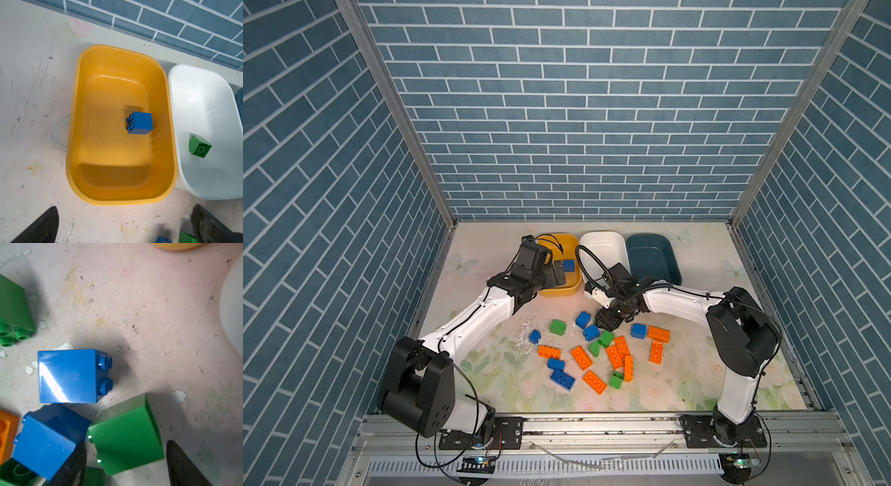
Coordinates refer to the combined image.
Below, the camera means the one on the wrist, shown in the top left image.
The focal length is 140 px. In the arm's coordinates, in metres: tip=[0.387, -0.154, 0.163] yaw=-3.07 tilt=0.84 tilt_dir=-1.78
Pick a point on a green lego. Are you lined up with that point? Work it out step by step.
Green lego: at (199, 147)
Going straight down, the gripper lands at: (103, 198)
Offset right in the image ≈ 0.205 m
Offset up in the image ≈ 0.081 m
Image right, in the arm's axes = (cos(yaw), sin(yaw)) = (cos(-3.07), sin(-3.07)) = (-0.997, -0.072)
Image up, in the arm's axes = (-sin(yaw), cos(yaw)) = (0.072, -0.997)
Move = offset right * image right + offset up * image up = 0.205 * (-0.997, -0.072) + 0.081 * (0.072, -0.997) = (-0.199, -0.096) m
New position = tip + move = (0.387, -0.154) + (-0.199, -0.096) = (0.188, -0.250) m
Distance to move = sqrt((-0.199)^2 + (-0.096)^2) = 0.221 m
Lined up (within 0.02 m)? 0.221 >= 0.02, so no
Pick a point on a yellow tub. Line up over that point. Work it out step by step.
Yellow tub: at (74, 126)
Going straight down, the gripper lands at: (103, 198)
Offset right in the image ≈ -0.044 m
Offset up in the image ≈ 0.087 m
Image right, in the arm's axes = (cos(yaw), sin(yaw)) = (cos(-3.07), sin(-3.07)) = (-0.997, -0.072)
Image up, in the arm's axes = (-sin(yaw), cos(yaw)) = (0.072, -0.997)
Move = offset right * image right + offset up * image up = -0.044 * (-0.997, -0.072) + 0.087 * (0.072, -0.997) = (0.050, -0.084) m
New position = tip + move = (0.387, -0.154) + (0.050, -0.084) = (0.437, -0.238) m
Distance to move = sqrt(0.050^2 + (-0.084)^2) = 0.098 m
Lined up already (within 0.02 m)? 0.098 >= 0.02, so no
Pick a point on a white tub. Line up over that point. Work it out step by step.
White tub: at (208, 104)
Going straight down, the gripper lands at: (103, 198)
Offset right in the image ≈ 0.265 m
Offset up in the image ≈ 0.187 m
Image right, in the arm's axes = (cos(yaw), sin(yaw)) = (cos(-3.07), sin(-3.07)) = (-0.997, -0.072)
Image up, in the arm's axes = (-sin(yaw), cos(yaw)) = (0.072, -0.997)
Move = offset right * image right + offset up * image up = 0.265 * (-0.997, -0.072) + 0.187 * (0.072, -0.997) = (-0.251, -0.206) m
New position = tip + move = (0.387, -0.154) + (-0.251, -0.206) = (0.136, -0.360) m
Distance to move = sqrt((-0.251)^2 + (-0.206)^2) = 0.325 m
Lined up already (within 0.02 m)? 0.325 >= 0.02, so no
